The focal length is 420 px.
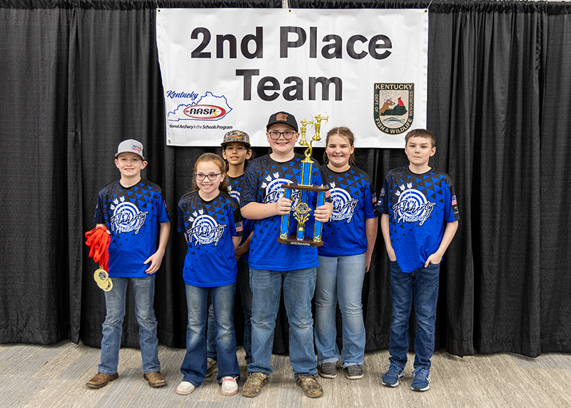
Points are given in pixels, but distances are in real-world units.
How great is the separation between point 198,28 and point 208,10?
0.42 ft

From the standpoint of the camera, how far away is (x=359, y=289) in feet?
7.95

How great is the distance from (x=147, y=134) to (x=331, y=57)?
1317 millimetres

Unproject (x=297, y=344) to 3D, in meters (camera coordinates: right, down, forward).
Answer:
(0.06, 0.77, 2.27)

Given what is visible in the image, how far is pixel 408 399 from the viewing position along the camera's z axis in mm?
2197

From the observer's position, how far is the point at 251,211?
211 cm

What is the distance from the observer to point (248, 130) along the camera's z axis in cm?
274

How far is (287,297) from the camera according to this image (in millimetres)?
2244

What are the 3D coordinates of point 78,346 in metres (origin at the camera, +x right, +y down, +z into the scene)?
(-1.41, 0.97, 2.84)

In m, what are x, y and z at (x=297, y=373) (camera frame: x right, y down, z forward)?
(0.07, 0.93, 2.29)

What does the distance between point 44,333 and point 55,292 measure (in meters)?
0.27

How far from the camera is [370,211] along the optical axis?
2.44 m

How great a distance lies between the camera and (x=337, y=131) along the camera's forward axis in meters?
2.35

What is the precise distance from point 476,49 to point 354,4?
33.4 inches

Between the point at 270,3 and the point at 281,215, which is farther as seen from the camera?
the point at 270,3

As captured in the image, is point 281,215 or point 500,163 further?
point 500,163

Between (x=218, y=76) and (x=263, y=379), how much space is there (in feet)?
6.19

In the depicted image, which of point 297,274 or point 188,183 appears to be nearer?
point 297,274

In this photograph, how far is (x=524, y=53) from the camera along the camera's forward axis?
8.93 feet

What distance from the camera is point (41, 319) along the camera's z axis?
9.29 feet

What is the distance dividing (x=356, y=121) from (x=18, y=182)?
91.6 inches
